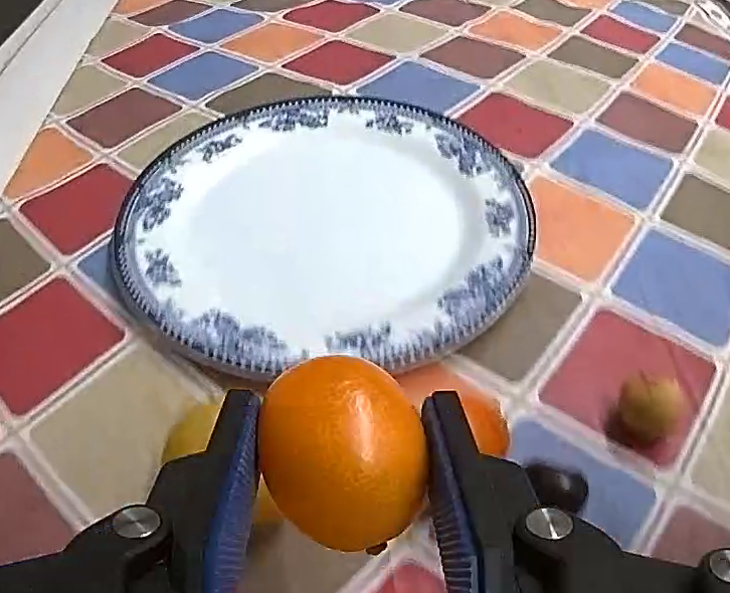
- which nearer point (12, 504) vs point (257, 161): point (12, 504)
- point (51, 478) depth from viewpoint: 0.22 meters
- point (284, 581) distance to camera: 0.20 meters
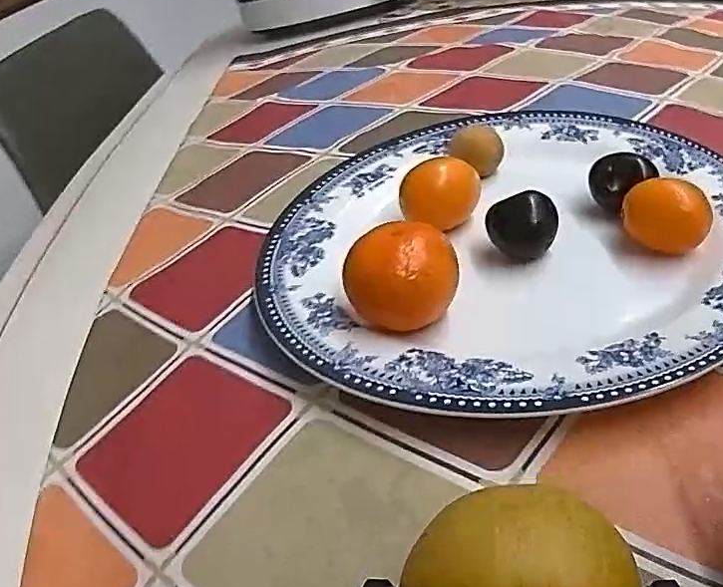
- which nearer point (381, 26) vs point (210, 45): point (381, 26)
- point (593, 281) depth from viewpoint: 0.22 meters
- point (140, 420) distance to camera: 0.22 meters
